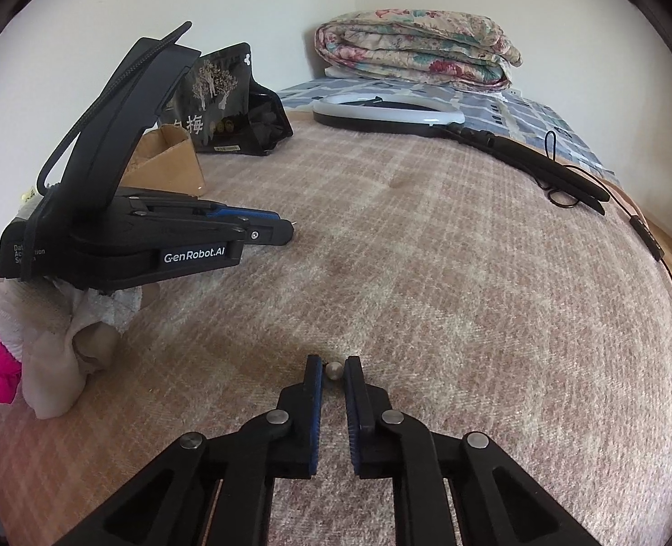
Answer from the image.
**Question:** does the spot at column 403, row 67 exceed 40 cm in distance from the camera
Return a boolean.
**Answer:** True

**Question:** what is distance of the spot at column 282, row 322 to the camera
Report lengths in centimeters.
**Answer:** About 14.4 cm

**Question:** Where along the depth axis is the spot at column 374, row 58, counting from the camera, in centimeters?
**Answer:** About 79.5 cm

**Question:** closest to cam between the spot at column 233, row 81 and the spot at column 467, row 130?
**Answer:** The spot at column 233, row 81

**Question:** Straight-line distance, the spot at column 517, row 393 to the spot at column 467, row 130, in centimeters?
**Answer:** About 33.3 cm

**Question:** What distance is the spot at column 517, row 393 from the camera at, in centimeters?
**Answer:** About 10.5 cm

